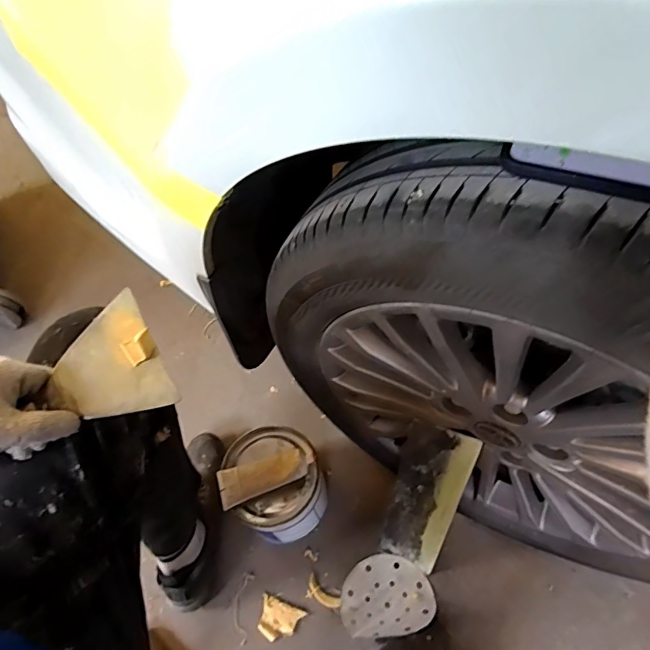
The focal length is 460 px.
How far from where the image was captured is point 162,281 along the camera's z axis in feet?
3.777

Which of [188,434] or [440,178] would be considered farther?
[188,434]

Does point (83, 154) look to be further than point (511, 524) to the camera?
Yes

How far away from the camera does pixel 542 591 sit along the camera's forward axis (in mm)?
718

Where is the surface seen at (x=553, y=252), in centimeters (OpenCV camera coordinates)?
(14.4, -4.6, 29.2)

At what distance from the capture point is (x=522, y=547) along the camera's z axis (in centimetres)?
73.4

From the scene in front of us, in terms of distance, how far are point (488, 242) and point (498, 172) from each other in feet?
0.170

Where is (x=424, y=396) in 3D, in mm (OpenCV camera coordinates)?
(122, 87, 566)

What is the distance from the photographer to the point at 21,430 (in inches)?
14.91

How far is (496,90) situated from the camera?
21.3 centimetres

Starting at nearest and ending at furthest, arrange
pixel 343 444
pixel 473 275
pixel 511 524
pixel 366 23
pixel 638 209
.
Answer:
1. pixel 366 23
2. pixel 638 209
3. pixel 473 275
4. pixel 511 524
5. pixel 343 444

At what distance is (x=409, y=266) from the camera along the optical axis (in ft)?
1.181

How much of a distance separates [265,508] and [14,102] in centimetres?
83.7

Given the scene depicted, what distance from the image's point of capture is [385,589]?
739 mm

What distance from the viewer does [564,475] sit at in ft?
1.734

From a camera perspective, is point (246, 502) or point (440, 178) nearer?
point (440, 178)

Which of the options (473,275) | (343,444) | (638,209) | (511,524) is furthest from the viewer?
(343,444)

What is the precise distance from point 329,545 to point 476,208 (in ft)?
2.168

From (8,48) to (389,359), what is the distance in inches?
30.96

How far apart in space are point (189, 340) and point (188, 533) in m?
0.461

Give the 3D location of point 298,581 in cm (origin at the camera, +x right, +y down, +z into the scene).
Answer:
(-4.3, 42.4, 76.2)

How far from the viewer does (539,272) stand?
30.0cm

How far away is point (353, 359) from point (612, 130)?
0.407 metres
